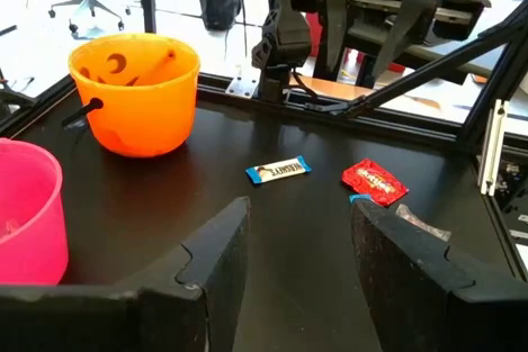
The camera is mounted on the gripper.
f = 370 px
### How far does the orange plastic bucket located at column 133, row 70 lie from the point of view of this shot? Answer in a sentence.
Its depth is about 583 mm.

### I'd like to know the width of the orange plastic bucket located at column 133, row 70. Tell me briefly.
Looks like 145 mm.

